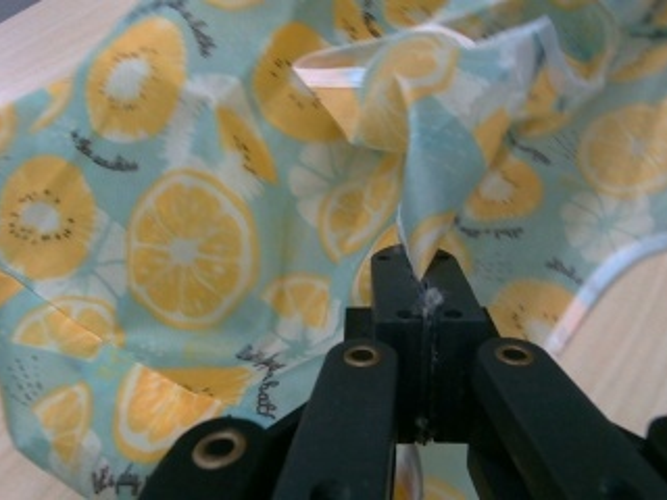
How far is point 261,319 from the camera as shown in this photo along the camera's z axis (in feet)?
0.662

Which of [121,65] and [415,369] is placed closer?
[415,369]

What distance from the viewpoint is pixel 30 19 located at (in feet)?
1.359

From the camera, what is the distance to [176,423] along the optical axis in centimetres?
17.8

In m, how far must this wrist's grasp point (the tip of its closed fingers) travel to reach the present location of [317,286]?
0.095

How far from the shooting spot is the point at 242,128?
20.7 cm

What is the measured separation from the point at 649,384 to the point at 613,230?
0.072 metres

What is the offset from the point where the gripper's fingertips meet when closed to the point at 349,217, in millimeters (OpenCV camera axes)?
(-12, -23, 100)

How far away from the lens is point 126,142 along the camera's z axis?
0.210m

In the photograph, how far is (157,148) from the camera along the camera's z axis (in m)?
0.208

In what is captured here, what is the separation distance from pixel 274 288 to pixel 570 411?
0.158m

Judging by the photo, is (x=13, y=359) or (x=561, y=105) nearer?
(x=13, y=359)

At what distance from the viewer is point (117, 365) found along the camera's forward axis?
19.3 centimetres

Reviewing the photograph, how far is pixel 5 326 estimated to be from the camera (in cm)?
20.2

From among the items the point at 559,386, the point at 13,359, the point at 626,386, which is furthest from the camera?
the point at 13,359

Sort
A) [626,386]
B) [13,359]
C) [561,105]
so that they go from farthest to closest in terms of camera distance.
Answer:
[561,105]
[13,359]
[626,386]

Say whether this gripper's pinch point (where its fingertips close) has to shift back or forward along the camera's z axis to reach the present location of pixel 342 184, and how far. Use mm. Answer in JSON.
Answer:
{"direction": "forward", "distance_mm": 102}

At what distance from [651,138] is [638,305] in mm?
88

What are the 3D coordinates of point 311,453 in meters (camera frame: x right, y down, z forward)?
(-0.003, 0.024, 0.055)

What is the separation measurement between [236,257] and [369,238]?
60mm

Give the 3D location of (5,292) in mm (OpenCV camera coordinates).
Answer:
(-143, 19, 209)

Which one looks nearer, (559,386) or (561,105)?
(559,386)

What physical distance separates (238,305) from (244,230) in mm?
33

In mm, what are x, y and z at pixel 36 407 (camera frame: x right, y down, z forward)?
(-117, 62, 188)

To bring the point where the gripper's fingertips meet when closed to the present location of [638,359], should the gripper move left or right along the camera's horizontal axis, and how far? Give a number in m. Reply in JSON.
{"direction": "right", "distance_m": 0.105}

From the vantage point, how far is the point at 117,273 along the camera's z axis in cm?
20.7

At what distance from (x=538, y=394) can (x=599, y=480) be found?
1.6cm
